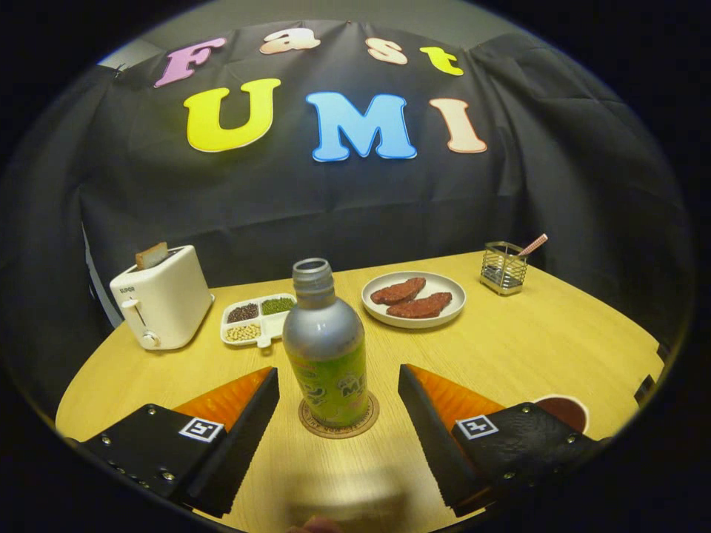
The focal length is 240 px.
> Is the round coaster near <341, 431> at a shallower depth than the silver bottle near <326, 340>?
no
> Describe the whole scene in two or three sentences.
A gripper with two black and orange fingers reaches over a light wooden table toward a silver and green bottle standing on a round coaster. Around it are a white toaster with bread in it, a divided white dish of beans or grains, a plate with two pieces of meat, and a small metal basket. Behind the table hangs a black cloth with colorful letters spelling "Fast UMI".
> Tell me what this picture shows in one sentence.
The picture shows a two-fingered gripper around a bottle on a wooden table set with food and kitchen items, in front of a black cloth with colorful letters.
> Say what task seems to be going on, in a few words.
Grasping or placing the bottle
